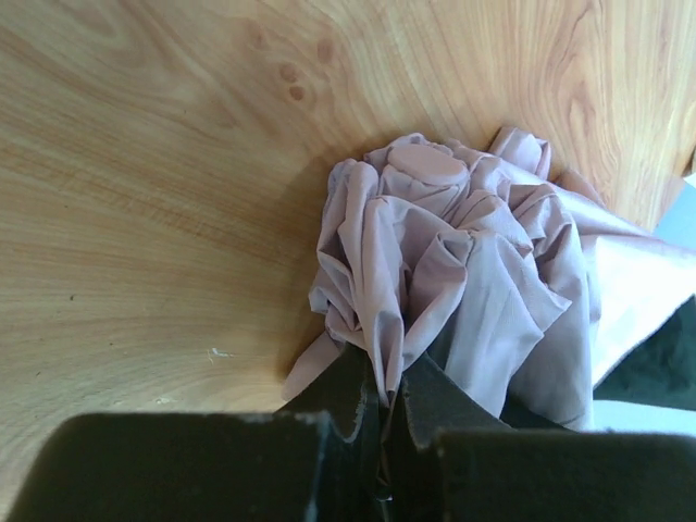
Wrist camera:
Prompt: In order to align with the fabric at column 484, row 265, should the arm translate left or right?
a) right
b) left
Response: a

